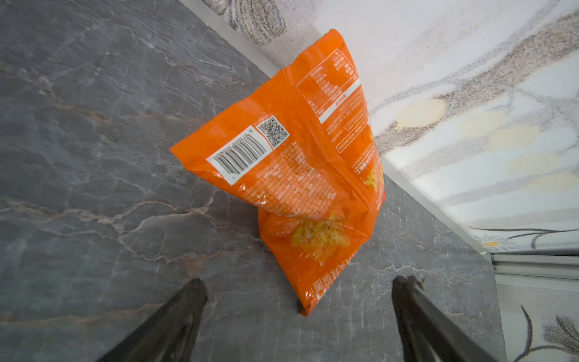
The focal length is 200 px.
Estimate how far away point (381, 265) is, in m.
0.194
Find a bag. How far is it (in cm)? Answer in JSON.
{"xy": [286, 150], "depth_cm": 11.7}
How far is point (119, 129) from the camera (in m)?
0.107
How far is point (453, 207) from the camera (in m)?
0.321
